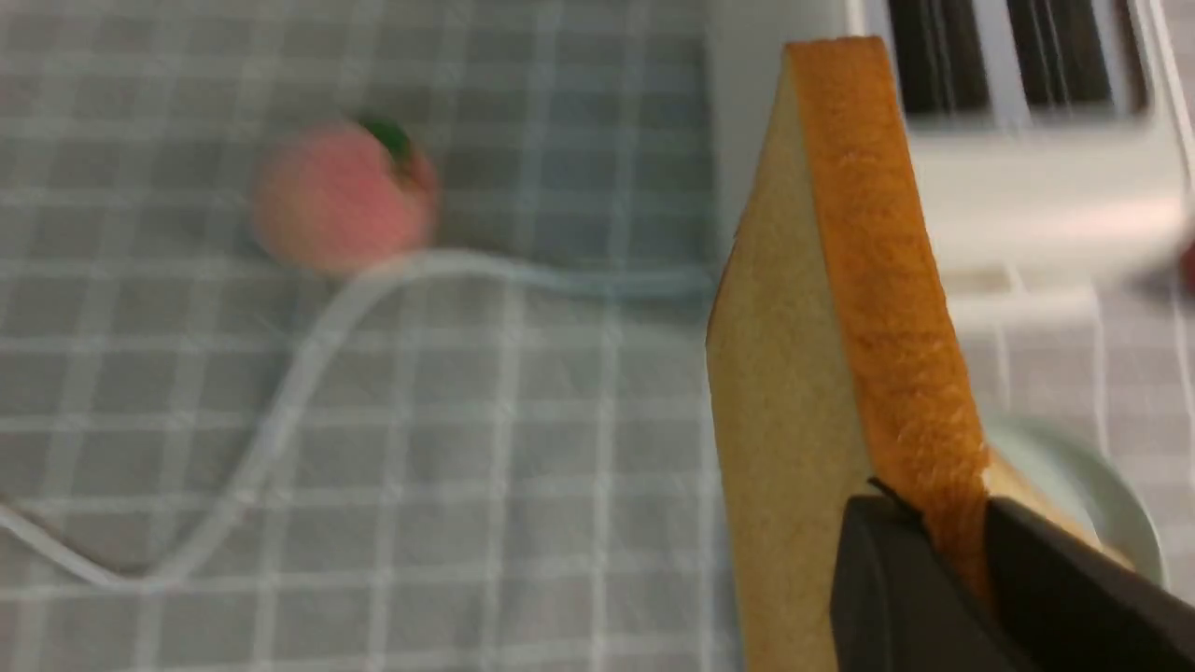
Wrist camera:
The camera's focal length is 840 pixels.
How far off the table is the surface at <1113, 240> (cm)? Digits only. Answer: 15.3
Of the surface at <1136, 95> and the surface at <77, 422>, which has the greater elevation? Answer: surface at <1136, 95>
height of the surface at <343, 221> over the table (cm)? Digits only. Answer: 6.6
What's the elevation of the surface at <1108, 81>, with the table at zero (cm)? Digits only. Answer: 15.8
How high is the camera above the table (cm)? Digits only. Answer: 39.8
